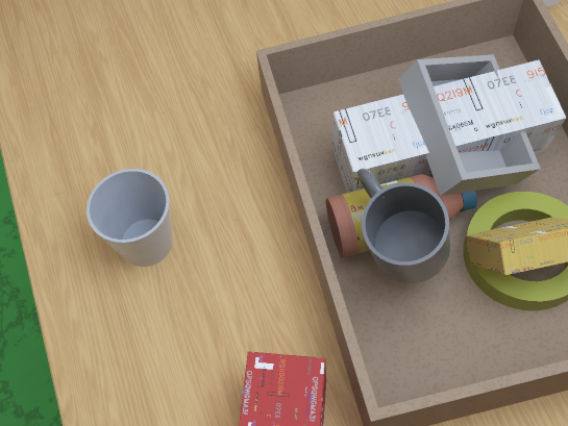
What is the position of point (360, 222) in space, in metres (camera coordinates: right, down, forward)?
(0.071, 0.009, 0.724)

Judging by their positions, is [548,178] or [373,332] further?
[548,178]

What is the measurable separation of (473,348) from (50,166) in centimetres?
48.8

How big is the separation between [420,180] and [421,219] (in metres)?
0.045

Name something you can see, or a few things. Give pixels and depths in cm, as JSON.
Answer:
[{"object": "cup", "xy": [132, 216], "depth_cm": 79.3}, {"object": "mug", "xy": [405, 229], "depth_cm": 71.5}, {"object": "box", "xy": [467, 116], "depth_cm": 74.8}]

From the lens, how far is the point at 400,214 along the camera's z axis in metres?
0.720

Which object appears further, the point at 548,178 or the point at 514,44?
the point at 514,44

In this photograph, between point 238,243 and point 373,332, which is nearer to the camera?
point 373,332

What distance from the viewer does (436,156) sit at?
726 millimetres

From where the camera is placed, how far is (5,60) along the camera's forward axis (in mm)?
925

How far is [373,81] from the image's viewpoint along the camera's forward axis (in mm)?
870

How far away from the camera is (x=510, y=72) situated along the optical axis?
0.765m

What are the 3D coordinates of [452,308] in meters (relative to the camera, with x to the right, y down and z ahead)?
(0.159, 0.091, 0.739)

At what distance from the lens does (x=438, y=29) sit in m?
0.845

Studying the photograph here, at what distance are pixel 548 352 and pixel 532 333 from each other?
0.85 inches

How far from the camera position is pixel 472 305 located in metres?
0.739

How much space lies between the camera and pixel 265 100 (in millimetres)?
858

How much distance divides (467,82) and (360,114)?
109mm
